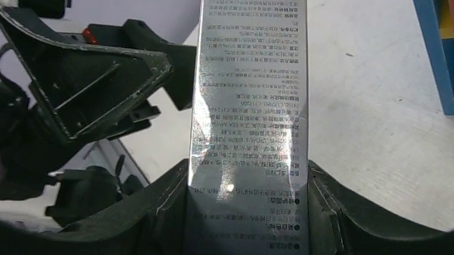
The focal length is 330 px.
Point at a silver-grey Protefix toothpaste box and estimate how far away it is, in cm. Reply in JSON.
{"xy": [246, 225], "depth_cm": 11.1}
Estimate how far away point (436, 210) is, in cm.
31.4
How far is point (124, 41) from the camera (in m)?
0.298
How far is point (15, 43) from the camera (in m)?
0.206
